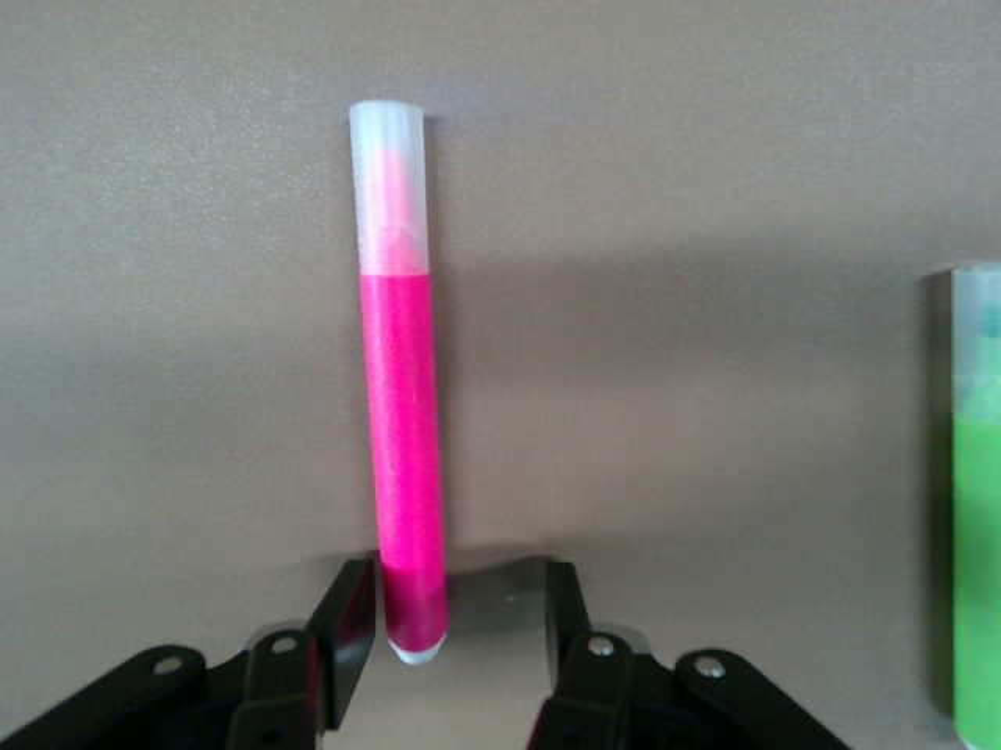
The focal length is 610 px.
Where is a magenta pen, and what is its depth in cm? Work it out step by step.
Location: (401, 422)
Edge pixels: (385, 100), (416, 663)
Size in the image = √((416 - 385)² + (663 - 100)²) = 564 px
True size ≈ 13.1 cm
Depth = focal length × true size / size in the image = 610 × 13.1 / 564 = 14.2 cm
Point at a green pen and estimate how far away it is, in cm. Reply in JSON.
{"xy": [976, 577], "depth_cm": 14.8}
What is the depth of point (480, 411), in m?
0.15
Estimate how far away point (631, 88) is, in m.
0.13
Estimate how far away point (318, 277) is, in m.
0.14
